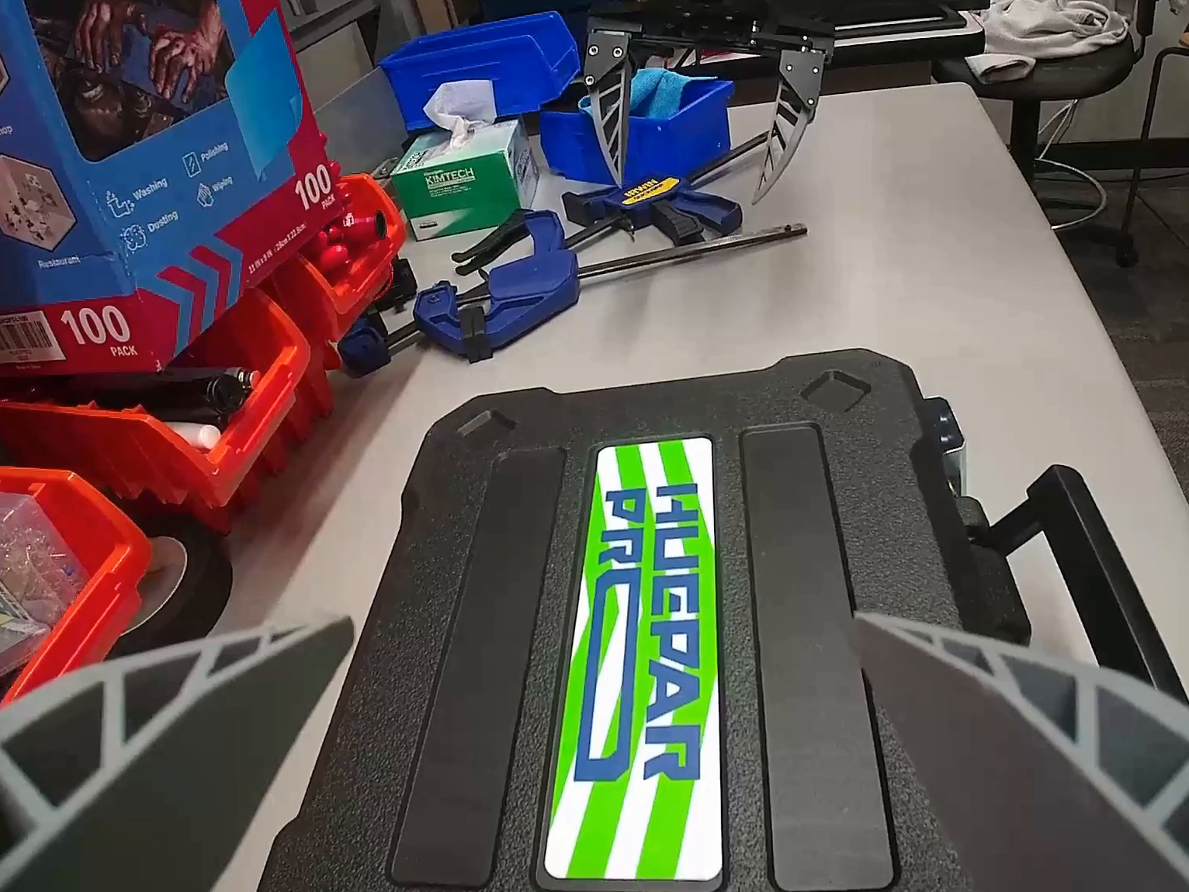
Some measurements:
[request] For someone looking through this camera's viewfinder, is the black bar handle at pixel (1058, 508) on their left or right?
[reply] right
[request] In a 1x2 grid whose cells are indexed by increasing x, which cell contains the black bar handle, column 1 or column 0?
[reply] column 1
